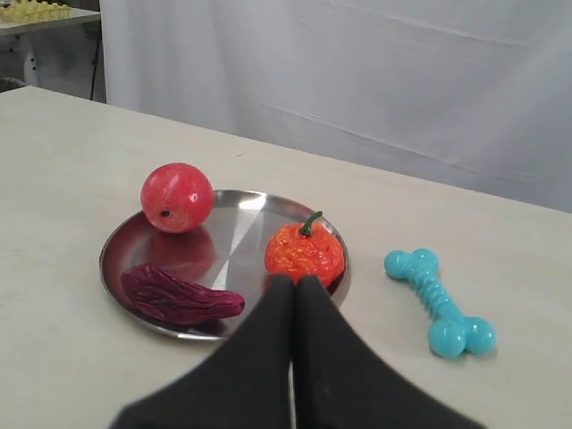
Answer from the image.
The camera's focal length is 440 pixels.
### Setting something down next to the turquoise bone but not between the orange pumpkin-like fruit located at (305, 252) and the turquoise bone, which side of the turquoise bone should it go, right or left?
right

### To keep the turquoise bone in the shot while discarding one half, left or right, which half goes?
left

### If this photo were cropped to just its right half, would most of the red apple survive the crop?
no

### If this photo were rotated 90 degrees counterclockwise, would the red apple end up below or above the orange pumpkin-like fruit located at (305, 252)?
below

